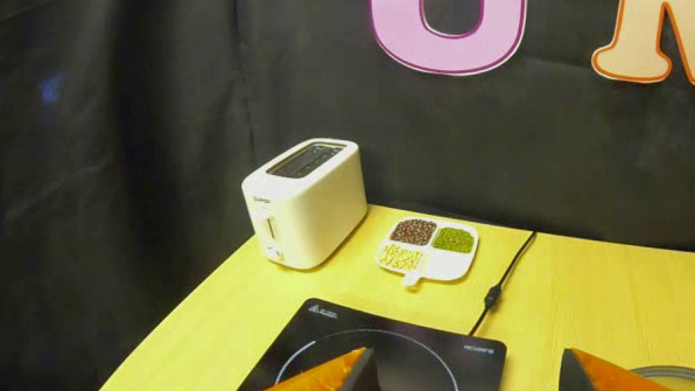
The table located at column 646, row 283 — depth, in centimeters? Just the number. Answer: 41.2
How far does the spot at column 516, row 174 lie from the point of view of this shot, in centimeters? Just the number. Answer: 56.3
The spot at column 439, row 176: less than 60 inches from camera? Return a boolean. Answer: true
